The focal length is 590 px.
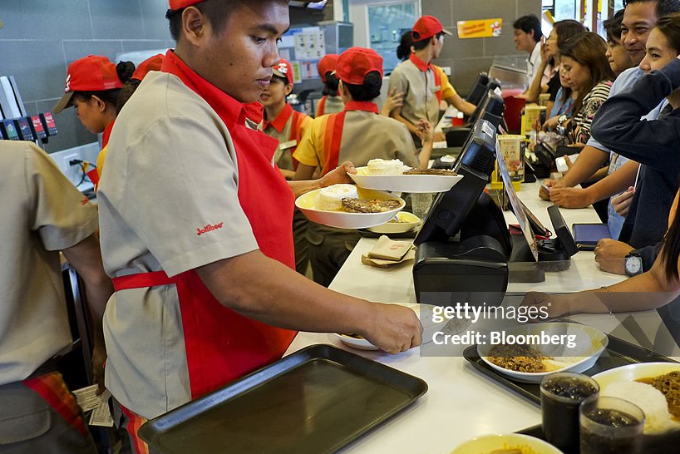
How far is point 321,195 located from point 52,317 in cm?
83

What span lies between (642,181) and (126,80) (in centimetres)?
255

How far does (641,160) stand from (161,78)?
5.72 feet

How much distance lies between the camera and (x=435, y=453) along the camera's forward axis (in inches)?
41.3

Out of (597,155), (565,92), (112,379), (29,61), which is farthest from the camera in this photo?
(565,92)

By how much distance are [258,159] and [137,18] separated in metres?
4.13

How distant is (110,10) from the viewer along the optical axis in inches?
178

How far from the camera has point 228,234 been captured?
1.14 metres

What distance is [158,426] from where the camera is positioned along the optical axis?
1.12m

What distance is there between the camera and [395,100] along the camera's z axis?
211 inches

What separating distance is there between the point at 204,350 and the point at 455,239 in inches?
31.5

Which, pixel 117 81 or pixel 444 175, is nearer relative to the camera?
pixel 444 175

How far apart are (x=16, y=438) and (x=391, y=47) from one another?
26.8 ft

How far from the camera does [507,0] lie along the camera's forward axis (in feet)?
26.1

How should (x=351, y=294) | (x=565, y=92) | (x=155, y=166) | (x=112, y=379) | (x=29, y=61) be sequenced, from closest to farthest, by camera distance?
1. (x=155, y=166)
2. (x=112, y=379)
3. (x=351, y=294)
4. (x=29, y=61)
5. (x=565, y=92)

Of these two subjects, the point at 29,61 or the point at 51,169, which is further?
the point at 29,61

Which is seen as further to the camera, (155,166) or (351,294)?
(351,294)

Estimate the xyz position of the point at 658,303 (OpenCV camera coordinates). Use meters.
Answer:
(0.85, 0.20, 1.58)

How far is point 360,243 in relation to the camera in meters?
2.44

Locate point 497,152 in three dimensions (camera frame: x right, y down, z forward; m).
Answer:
(0.44, -0.21, 1.65)

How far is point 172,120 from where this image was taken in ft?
3.71

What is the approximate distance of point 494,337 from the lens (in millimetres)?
1388

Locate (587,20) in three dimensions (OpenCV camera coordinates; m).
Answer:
(3.69, -3.08, 8.86)
